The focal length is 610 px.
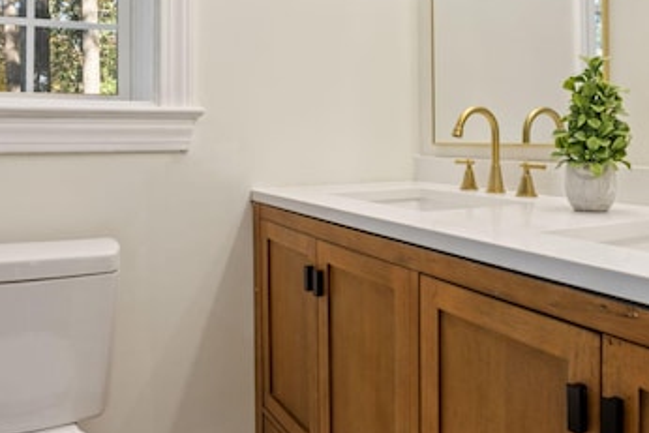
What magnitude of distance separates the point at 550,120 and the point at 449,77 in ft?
1.25

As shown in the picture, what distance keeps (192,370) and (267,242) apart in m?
0.42

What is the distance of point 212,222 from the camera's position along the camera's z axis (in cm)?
172

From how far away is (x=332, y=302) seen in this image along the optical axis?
1336mm

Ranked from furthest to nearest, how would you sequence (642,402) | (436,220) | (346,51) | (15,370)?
(346,51) → (15,370) → (436,220) → (642,402)

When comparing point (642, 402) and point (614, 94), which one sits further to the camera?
point (614, 94)

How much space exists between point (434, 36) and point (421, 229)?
42.4 inches

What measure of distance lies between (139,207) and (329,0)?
0.84 metres

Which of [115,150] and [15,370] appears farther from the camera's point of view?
[115,150]

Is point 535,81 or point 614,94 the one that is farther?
point 535,81

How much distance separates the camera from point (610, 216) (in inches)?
47.2

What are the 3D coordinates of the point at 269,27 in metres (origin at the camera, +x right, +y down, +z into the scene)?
(-0.16, -0.56, 1.74)

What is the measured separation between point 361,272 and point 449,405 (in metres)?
0.30

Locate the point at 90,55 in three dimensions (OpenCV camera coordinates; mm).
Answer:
(-715, -494, 1808)

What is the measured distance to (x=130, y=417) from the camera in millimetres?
1675

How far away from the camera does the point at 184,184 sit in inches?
66.0

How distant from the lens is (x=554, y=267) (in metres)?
0.78

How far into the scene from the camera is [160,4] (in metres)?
1.59

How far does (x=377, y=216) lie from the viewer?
1148 mm

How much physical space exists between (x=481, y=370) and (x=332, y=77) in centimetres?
114

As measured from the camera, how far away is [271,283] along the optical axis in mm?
1666

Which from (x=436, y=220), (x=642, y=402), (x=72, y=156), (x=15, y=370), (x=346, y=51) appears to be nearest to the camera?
(x=642, y=402)

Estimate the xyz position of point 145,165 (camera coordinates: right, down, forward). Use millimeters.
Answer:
(-485, -139, 1628)
